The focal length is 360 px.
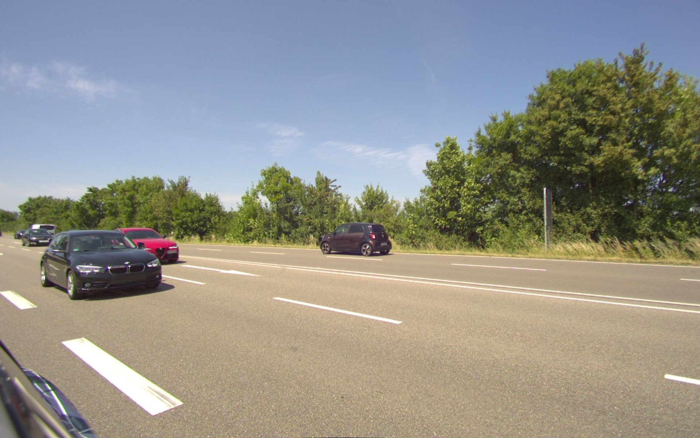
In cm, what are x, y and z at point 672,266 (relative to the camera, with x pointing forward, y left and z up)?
(1133, -1022, -148)

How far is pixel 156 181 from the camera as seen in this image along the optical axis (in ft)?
180

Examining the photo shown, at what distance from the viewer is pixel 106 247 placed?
9.73 meters

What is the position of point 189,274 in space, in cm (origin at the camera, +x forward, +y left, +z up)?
(1158, 493, -175)

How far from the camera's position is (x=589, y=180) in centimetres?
1841

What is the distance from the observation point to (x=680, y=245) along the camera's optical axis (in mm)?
14997

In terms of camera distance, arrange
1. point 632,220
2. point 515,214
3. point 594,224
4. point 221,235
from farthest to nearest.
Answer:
point 221,235, point 515,214, point 594,224, point 632,220

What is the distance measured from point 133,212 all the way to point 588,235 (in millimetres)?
54097

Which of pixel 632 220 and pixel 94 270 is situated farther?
pixel 632 220

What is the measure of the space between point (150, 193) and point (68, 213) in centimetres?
4338

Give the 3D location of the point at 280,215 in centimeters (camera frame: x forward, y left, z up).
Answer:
(3137, 555, 17)

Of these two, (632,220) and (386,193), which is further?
(386,193)

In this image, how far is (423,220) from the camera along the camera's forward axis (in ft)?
81.2

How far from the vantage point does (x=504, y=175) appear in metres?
20.1

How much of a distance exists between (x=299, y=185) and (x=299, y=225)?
4102mm

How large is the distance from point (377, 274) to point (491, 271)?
11.3 feet

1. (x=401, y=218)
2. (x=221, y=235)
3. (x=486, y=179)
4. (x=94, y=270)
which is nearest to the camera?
(x=94, y=270)

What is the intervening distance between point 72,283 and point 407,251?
11.5 metres

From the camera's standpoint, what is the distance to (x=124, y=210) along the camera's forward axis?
166ft

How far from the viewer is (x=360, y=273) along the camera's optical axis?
36.0 ft

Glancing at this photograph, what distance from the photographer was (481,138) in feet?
69.6

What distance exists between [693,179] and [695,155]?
1.96m
